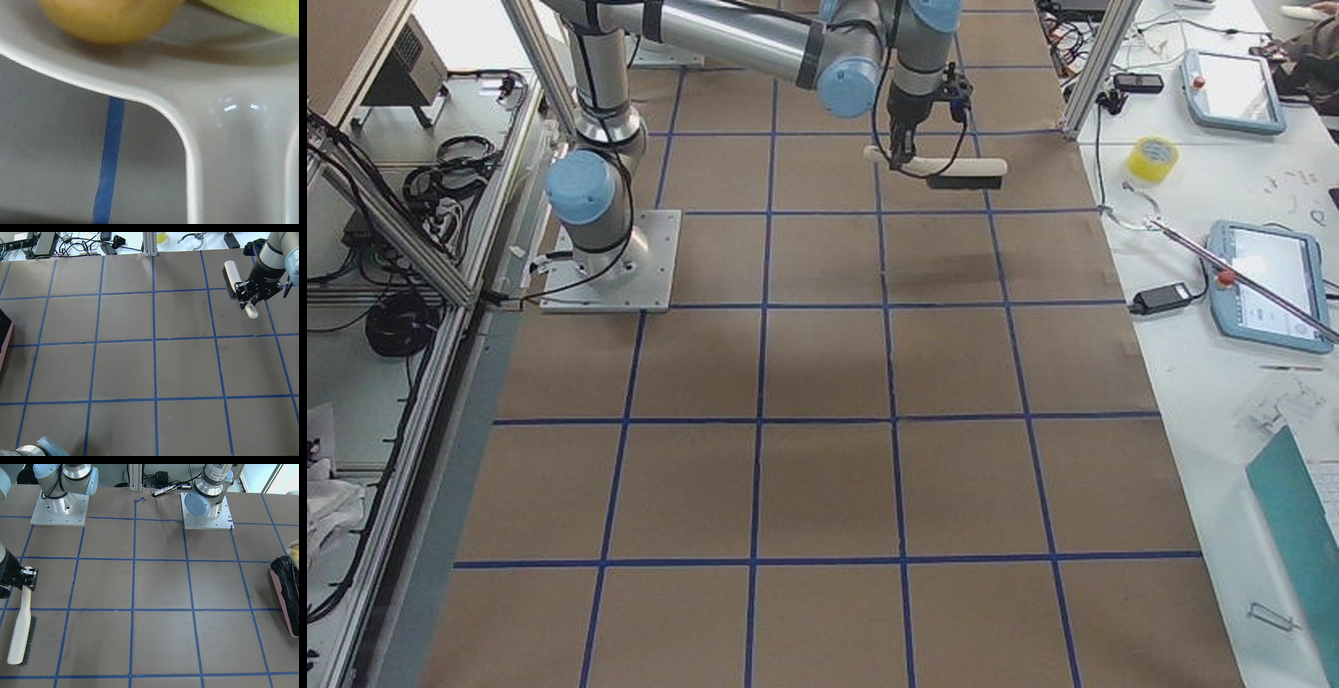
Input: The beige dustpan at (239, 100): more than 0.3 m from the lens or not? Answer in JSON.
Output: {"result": false}
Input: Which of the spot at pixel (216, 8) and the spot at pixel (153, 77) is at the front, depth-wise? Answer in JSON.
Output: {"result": "spot at pixel (153, 77)"}
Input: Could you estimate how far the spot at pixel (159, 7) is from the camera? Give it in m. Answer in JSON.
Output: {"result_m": 0.158}
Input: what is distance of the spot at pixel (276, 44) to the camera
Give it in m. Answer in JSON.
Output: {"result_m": 0.174}
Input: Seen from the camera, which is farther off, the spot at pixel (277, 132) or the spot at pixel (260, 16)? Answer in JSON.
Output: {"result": "spot at pixel (260, 16)"}
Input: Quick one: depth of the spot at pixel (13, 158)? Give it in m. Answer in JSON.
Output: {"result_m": 0.351}
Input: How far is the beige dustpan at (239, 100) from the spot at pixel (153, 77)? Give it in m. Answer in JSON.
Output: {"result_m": 0.025}
